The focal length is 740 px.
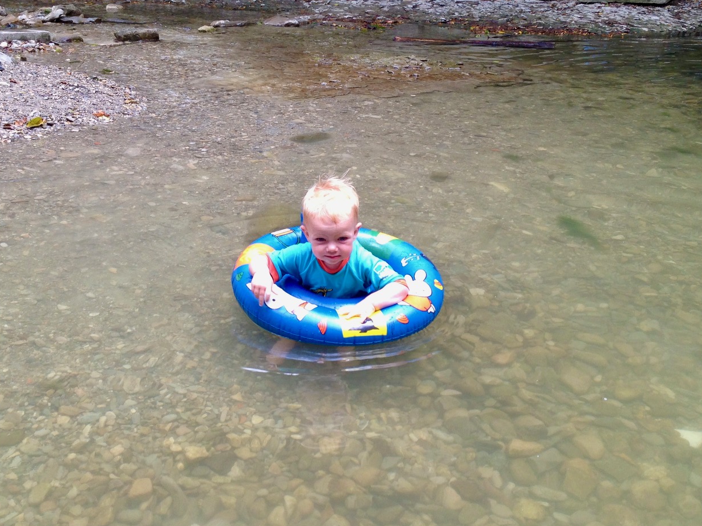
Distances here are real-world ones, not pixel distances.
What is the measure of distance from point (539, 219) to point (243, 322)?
172 cm

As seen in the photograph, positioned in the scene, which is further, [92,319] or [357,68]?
[357,68]

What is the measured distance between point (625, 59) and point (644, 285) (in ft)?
16.0

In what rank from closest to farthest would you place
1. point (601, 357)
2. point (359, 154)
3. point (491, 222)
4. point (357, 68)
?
point (601, 357) → point (491, 222) → point (359, 154) → point (357, 68)

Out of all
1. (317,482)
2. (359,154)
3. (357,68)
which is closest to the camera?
(317,482)

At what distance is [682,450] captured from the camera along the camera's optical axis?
234cm

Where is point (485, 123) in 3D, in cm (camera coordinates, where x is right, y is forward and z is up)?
(97, 532, 102)

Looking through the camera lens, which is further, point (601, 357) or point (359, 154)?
point (359, 154)

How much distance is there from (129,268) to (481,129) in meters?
2.87

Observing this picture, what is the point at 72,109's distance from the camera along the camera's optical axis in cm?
529

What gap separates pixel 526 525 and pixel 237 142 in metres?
3.41

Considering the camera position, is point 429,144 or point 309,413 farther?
point 429,144

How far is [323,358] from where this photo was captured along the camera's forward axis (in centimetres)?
277

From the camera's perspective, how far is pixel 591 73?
677cm

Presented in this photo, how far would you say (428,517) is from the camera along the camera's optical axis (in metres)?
2.10

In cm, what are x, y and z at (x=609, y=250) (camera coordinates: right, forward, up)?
(123, 354, 6)

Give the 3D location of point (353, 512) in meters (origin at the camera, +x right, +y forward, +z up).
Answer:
(0.01, 2.12, -0.71)

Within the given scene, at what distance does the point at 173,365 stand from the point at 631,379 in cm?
165

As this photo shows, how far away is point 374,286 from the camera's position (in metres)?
3.05

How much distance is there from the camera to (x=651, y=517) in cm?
211

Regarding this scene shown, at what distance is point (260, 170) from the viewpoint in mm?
4414

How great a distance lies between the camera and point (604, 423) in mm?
2458

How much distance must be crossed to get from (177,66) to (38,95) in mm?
1636
